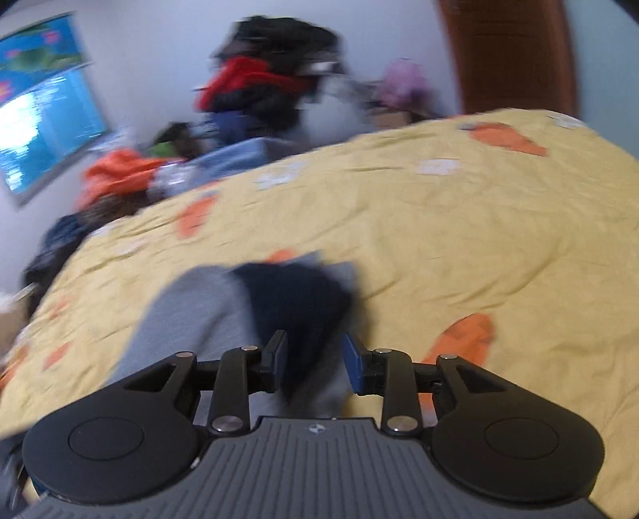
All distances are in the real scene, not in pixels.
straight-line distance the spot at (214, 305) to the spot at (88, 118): 2.75 meters.
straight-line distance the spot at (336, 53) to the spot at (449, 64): 0.80 meters.
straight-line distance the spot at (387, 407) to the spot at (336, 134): 1.72 meters.
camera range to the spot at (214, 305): 0.24 meters.
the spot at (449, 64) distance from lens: 1.56 meters.
